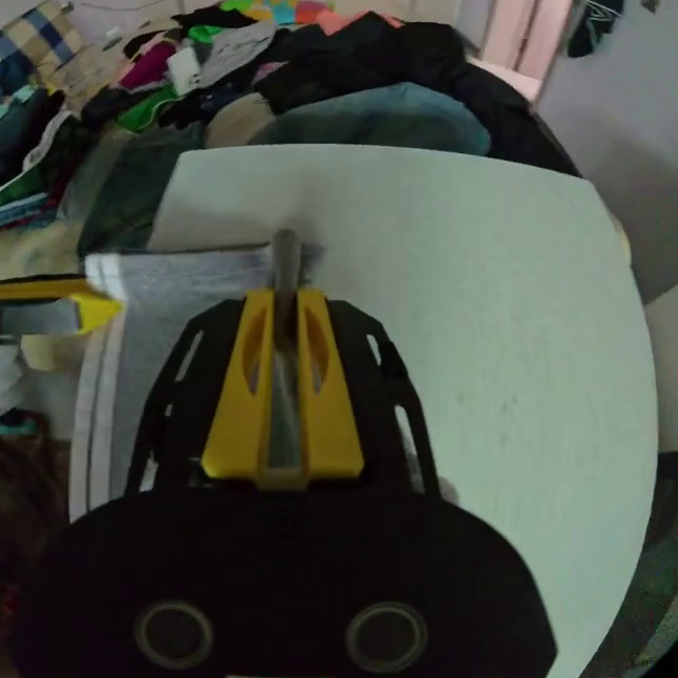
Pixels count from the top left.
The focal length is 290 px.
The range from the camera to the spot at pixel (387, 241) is 0.184 m.
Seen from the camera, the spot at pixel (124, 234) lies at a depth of 0.424 m.
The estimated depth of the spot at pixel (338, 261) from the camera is 0.178 m.
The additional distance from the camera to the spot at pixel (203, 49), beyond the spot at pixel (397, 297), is 0.345 m.
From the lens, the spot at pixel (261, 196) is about 0.188 m away.
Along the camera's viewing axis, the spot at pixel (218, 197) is 0.187 m out.
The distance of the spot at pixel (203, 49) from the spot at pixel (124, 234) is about 0.653 m.
